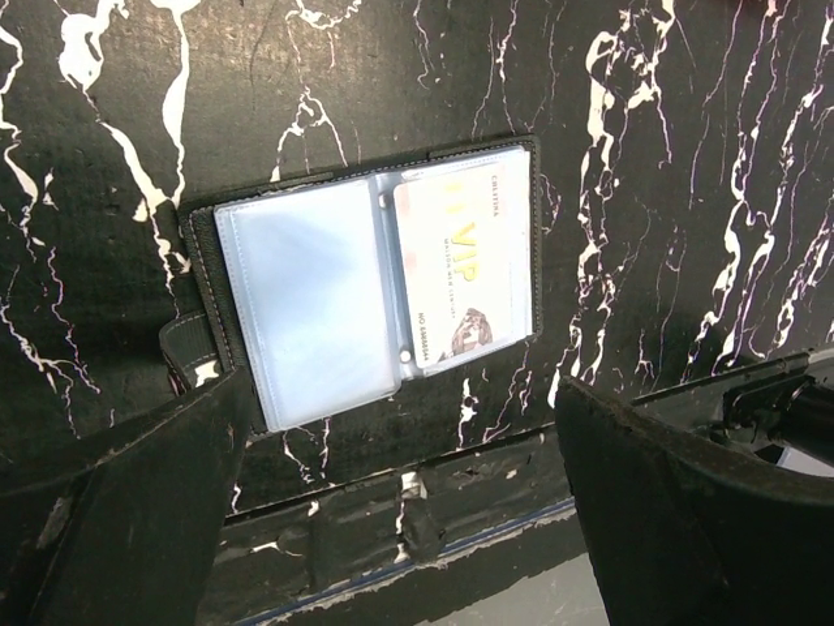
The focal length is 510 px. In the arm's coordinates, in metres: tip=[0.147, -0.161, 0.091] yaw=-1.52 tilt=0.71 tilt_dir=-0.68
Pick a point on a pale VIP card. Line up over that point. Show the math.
Pale VIP card: at (452, 227)
Spot straight below the gripper: (321, 311)
Offset right in the image: about 0.061 m
Offset up in the image: about 0.027 m
Image right, in the arm's axes = (cos(yaw), sin(yaw)) = (cos(-1.52), sin(-1.52)) = (0.051, -0.999)
Image up, in the arm's axes = (-sin(yaw), cos(yaw)) = (0.999, 0.051)
Move = offset right * image right + offset up * image up = 0.061 * (0.051, -0.999) + 0.027 * (0.999, 0.051) = (0.030, -0.060) m
Goal = tip + move = (0.147, -0.161) + (0.030, -0.060) = (0.177, -0.221) m
Length of the move = sqrt(0.030^2 + (-0.060)^2) = 0.067 m
Lined up already (within 0.02 m)? 0.067 >= 0.02, so no
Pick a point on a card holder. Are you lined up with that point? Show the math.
Card holder: at (355, 286)
Spot straight below the gripper: (321, 311)
Offset right in the image: about 0.014 m
Offset up in the image: about 0.007 m
Image right, in the arm's axes = (cos(yaw), sin(yaw)) = (cos(-1.52), sin(-1.52)) = (0.051, -0.999)
Image up, in the arm's axes = (-sin(yaw), cos(yaw)) = (0.999, 0.051)
Move = offset right * image right + offset up * image up = 0.014 * (0.051, -0.999) + 0.007 * (0.999, 0.051) = (0.008, -0.014) m
Goal = tip + move = (0.147, -0.161) + (0.008, -0.014) = (0.155, -0.175) m
Length of the move = sqrt(0.008^2 + (-0.014)^2) = 0.016 m
Lined up (within 0.02 m)? 0.016 < 0.02, so yes
